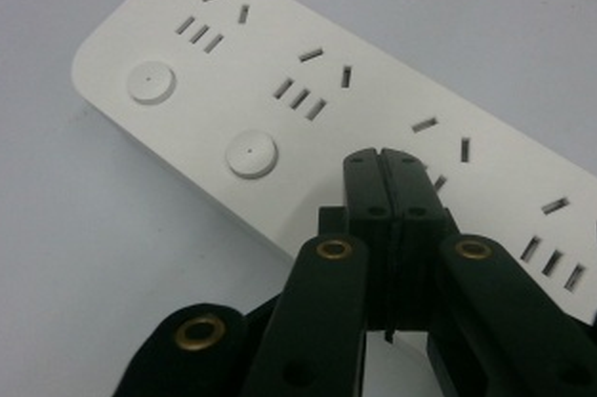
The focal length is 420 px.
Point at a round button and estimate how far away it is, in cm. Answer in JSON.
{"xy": [151, 81], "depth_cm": 12.8}
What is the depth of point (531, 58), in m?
0.160
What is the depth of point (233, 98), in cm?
12.6
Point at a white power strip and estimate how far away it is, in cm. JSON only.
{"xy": [243, 86], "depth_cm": 12.7}
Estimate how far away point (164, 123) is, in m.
0.125
